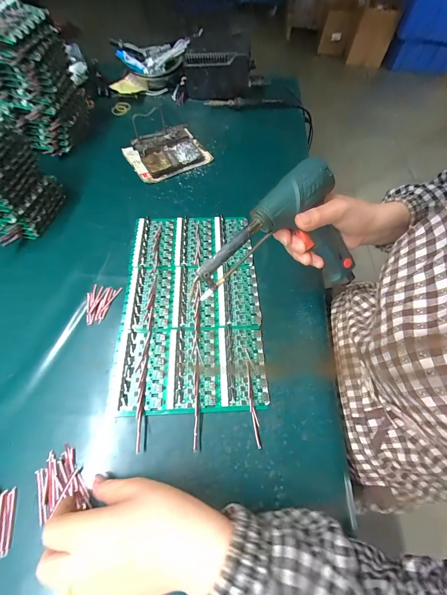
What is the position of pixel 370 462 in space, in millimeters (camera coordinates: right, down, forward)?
(180, 202, 319)

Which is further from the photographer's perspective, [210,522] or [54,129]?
[54,129]

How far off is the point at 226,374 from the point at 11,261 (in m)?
0.363

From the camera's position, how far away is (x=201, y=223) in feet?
1.459

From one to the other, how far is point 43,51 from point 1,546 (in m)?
0.669

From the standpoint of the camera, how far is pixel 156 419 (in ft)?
0.977

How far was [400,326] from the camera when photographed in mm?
227

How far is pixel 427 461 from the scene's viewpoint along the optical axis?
27.1 centimetres

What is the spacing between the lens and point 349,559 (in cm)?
19.4

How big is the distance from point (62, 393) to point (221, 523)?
22.6cm

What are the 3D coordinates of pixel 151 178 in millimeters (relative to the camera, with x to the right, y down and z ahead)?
(-136, -226, 496)

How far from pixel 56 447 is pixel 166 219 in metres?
0.349

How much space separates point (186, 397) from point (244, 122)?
592mm

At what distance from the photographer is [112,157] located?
1.740 feet

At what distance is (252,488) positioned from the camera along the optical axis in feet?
0.881

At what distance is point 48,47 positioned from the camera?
435mm

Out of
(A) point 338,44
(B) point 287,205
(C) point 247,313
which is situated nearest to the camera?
(B) point 287,205

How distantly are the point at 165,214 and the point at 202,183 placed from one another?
108mm

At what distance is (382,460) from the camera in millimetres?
313

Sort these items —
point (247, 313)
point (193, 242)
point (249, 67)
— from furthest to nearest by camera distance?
point (249, 67), point (193, 242), point (247, 313)

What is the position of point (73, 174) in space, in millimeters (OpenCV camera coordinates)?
(-279, -228, 485)

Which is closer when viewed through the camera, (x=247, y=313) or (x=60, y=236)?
(x=247, y=313)
